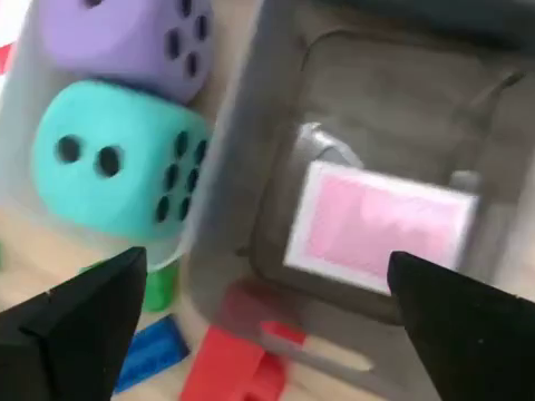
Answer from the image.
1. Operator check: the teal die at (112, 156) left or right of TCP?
left
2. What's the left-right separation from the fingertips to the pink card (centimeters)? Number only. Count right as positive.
+7.3
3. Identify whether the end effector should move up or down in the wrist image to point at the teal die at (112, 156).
up
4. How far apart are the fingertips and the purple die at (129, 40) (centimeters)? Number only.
14.5
